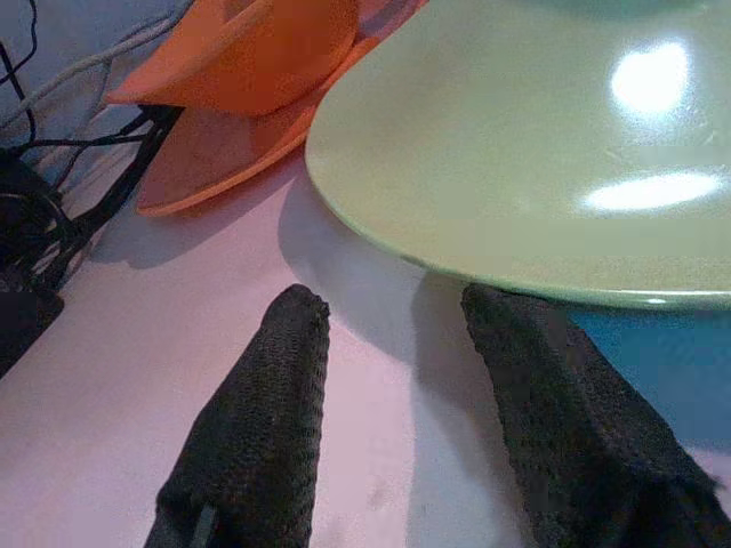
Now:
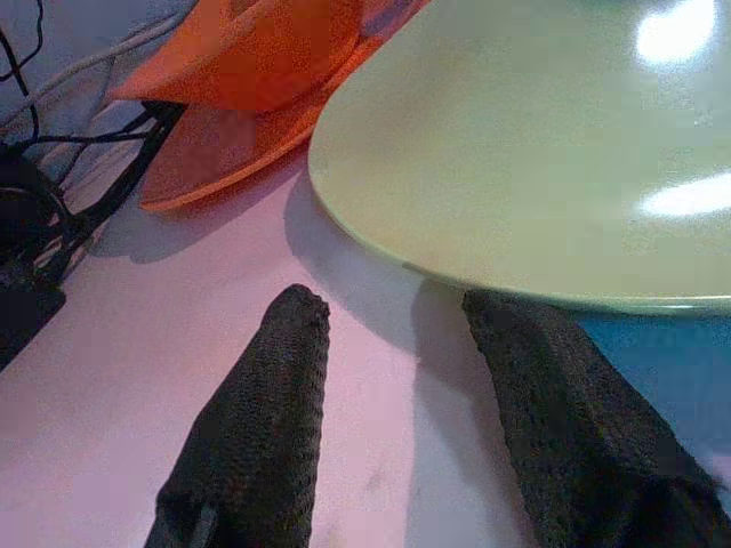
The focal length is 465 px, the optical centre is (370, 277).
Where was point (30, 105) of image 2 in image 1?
[26, 109]
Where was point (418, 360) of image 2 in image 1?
[417, 362]
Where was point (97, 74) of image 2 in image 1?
[95, 76]
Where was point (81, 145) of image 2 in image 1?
[79, 148]
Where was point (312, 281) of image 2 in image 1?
[311, 283]
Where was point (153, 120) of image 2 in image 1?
[150, 122]
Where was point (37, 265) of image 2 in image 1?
[34, 271]
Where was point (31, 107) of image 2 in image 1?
[27, 111]
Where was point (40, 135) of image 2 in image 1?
[37, 139]
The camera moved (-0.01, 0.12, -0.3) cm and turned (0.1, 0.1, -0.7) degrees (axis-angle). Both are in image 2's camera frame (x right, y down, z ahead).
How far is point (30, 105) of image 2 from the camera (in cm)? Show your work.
Same point in image 1: (26, 109)
Lens distortion: small
With the camera's turn undone = (26, 109) rotated by (-0.1, -0.1, 0.7) degrees = (27, 106)
Disparity in x = 27 − 30 = -3 px, too small to triangulate
Depth by eye ≈ 43.9 cm
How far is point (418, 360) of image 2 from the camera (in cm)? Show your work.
Same point in image 1: (417, 362)
Lens distortion: small
With the camera's turn undone = (417, 362) rotated by (-0.1, -0.1, 0.7) degrees = (415, 363)
Disparity in x = 415 − 418 = -3 px, too small to triangulate
Depth by eye ≈ 11.8 cm
